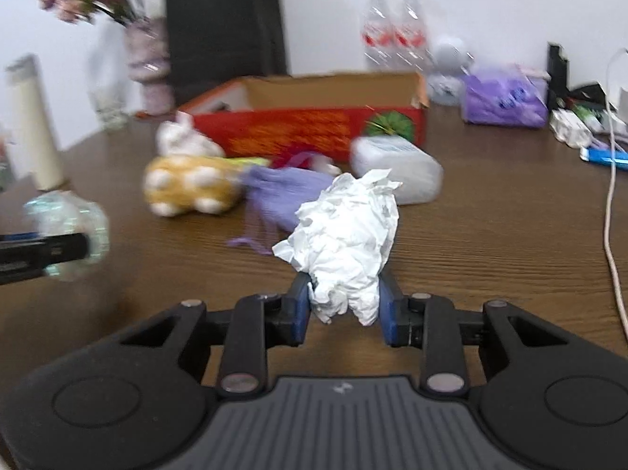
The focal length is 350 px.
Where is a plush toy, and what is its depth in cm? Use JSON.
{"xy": [179, 184], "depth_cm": 31.4}
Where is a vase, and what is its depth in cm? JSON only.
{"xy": [148, 63], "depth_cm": 68.6}
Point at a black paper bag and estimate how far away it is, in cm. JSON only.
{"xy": [224, 20], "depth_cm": 61.0}
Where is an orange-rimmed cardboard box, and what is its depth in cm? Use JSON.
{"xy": [253, 116], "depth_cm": 40.3}
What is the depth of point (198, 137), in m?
0.401
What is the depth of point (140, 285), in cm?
24.5
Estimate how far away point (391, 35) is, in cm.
62.0
